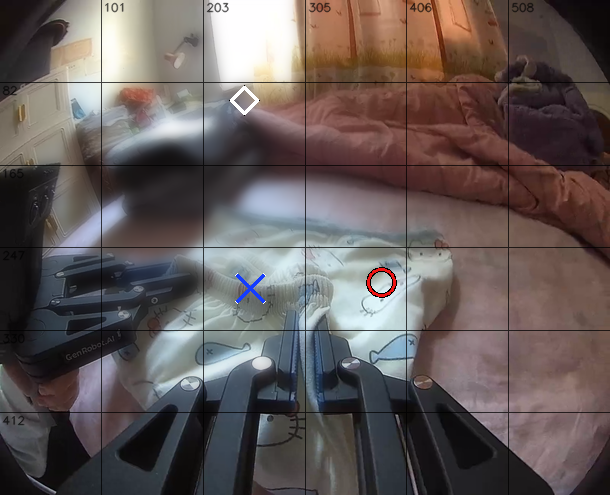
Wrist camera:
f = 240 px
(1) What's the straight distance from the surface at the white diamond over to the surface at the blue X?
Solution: Approximately 1574 millimeters.
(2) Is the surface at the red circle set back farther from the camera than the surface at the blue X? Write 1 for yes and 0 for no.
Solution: 1
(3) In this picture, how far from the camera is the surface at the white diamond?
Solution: Approximately 1259 millimeters.
